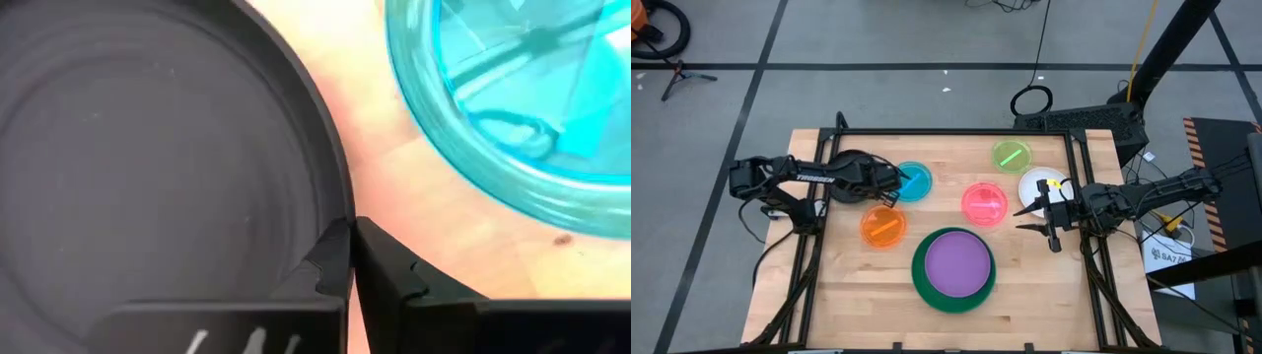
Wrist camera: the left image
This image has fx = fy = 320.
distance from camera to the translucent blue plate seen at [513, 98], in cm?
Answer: 12.3
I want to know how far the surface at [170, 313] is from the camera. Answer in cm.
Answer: 3.4
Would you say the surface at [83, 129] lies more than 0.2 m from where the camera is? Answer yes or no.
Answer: no
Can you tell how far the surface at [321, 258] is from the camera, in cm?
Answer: 7.3
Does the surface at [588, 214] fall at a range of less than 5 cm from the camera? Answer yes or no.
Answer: no
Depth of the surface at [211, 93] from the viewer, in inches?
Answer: 5.4
